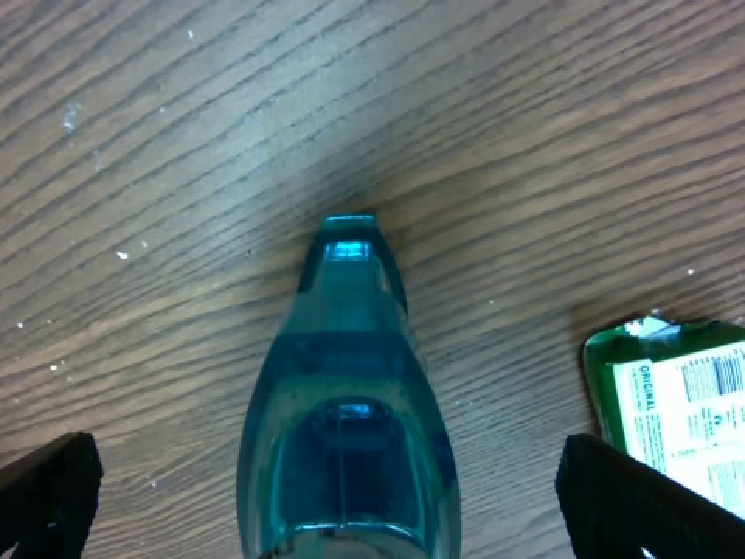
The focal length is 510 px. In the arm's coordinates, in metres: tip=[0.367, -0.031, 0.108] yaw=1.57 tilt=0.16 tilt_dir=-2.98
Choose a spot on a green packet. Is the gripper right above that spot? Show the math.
Green packet: at (675, 374)
Spot straight below the gripper: (330, 285)
Gap right in the image ≈ 0.129 m
Gap up in the image ≈ -0.025 m
Image right, in the arm's axes = (cos(yaw), sin(yaw)) = (cos(1.57), sin(1.57)) = (0.001, 1.000)
Image up, in the arm's axes = (-sin(yaw), cos(yaw)) = (-1.000, 0.001)
Move = gap right · image right + gap up · image up = 0.129 · (0.001, 1.000) + (-0.025) · (-1.000, 0.001) = (0.025, 0.129) m
Goal = tip + move = (0.367, -0.031) + (0.025, 0.129) = (0.392, 0.098) m
Length of the move = √(0.025² + 0.129²) = 0.131 m
Lined up (within 0.02 m)? 0.131 ≥ 0.02, so no
